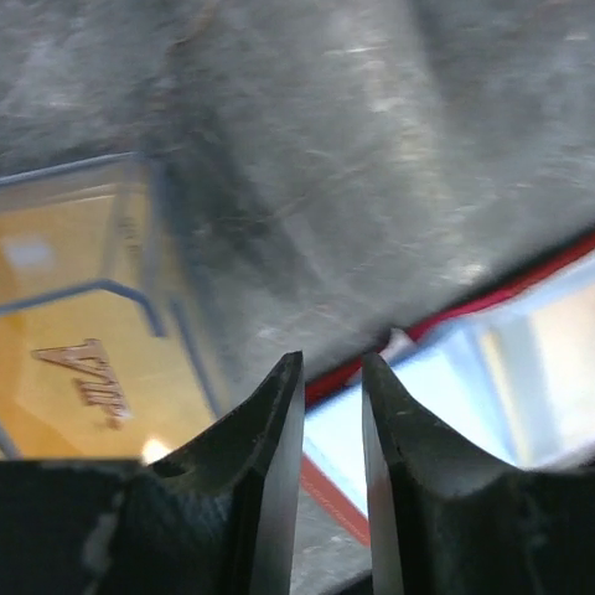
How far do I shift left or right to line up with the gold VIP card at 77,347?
left by 6.4 centimeters
